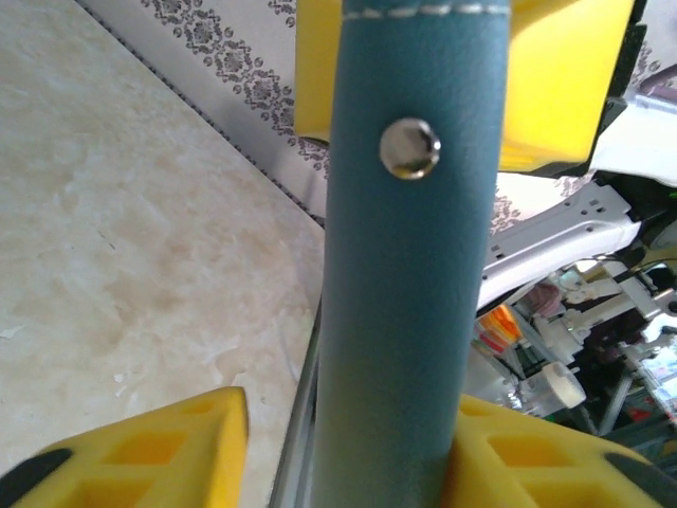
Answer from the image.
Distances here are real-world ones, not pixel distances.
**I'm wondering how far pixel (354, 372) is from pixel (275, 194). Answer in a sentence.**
In the real scene, pixel (275, 194) and pixel (354, 372) are separated by 59.4 cm, point to point.

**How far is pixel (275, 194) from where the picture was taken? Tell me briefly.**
The distance from the camera to pixel (275, 194) is 63.9 cm.

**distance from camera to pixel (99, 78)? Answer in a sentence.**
Relative to the camera, pixel (99, 78) sits at a depth of 49.3 cm.

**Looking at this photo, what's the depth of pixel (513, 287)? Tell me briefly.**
The distance between the lens and pixel (513, 287) is 41.4 cm.

